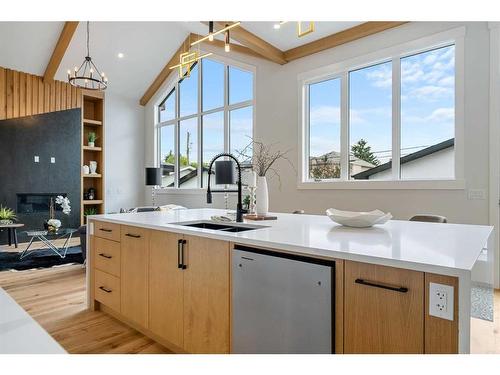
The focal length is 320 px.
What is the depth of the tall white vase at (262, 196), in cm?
239.1
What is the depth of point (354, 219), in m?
1.839
